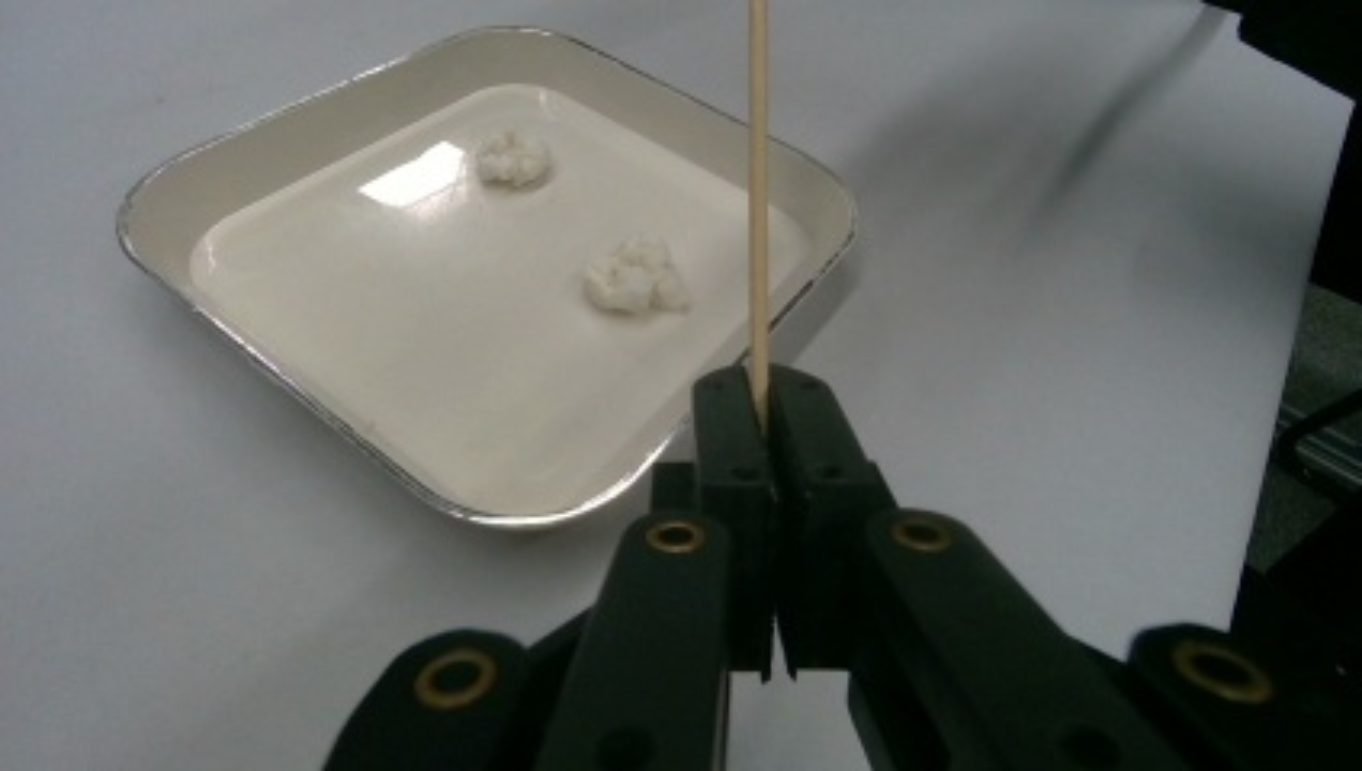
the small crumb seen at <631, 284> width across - 2.3cm
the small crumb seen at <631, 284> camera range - 17.8cm
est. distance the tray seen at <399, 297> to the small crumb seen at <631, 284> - 6.0cm
